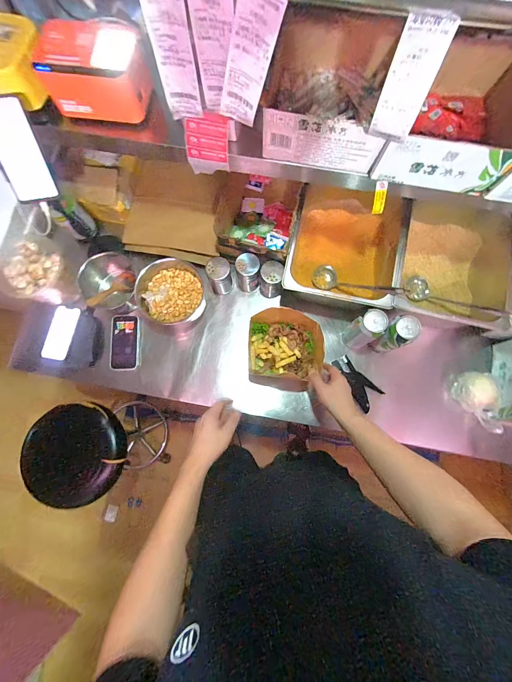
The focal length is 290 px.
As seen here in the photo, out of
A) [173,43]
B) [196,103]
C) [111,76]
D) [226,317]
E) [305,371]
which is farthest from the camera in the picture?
[226,317]

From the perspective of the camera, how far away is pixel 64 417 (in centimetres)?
95.6

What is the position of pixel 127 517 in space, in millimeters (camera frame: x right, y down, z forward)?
(-675, 928, 1510)

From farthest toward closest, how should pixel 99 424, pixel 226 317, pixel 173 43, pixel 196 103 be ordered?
1. pixel 99 424
2. pixel 226 317
3. pixel 196 103
4. pixel 173 43

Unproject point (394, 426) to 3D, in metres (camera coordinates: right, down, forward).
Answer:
(0.503, 0.309, 1.047)

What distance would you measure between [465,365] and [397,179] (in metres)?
0.603

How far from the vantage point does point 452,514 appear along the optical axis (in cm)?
39.9

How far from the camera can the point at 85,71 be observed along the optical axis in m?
0.500

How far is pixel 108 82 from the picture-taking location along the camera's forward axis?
20.31 inches

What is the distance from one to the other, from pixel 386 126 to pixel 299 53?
0.314 meters

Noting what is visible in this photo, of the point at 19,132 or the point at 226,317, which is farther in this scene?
the point at 226,317

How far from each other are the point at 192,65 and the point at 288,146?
0.639 feet

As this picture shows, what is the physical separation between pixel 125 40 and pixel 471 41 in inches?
24.10

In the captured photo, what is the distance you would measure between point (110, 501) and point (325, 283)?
1523mm

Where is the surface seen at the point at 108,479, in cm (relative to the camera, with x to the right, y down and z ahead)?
(-48.4, 45.4, 94.4)

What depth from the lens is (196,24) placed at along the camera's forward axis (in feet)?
1.178

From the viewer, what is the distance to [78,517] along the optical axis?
59.96 inches

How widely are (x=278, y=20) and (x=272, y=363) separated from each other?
0.600 meters

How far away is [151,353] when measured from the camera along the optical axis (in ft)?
2.662

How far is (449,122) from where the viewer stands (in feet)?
1.791

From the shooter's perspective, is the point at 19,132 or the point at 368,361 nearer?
the point at 19,132

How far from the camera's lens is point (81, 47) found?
48.9cm

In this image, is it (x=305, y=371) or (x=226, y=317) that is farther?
(x=226, y=317)
